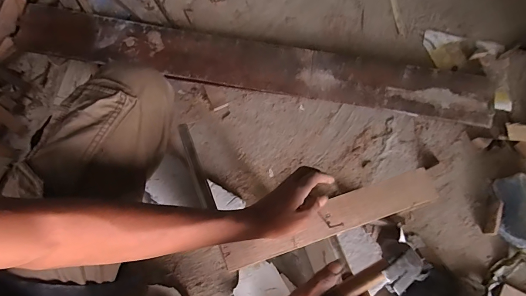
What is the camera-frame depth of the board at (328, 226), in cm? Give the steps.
Opposite edges: (222, 256), (435, 181)
Real size parallel to the image plane ≈ 33.7 cm
Size in pixels = √((435 - 222)² + (256 - 181)²) = 226 px
Focal length ≈ 340 px
Depth = focal length · real size / size in pixels = 340 · 33.7 / 226 = 50.7 cm
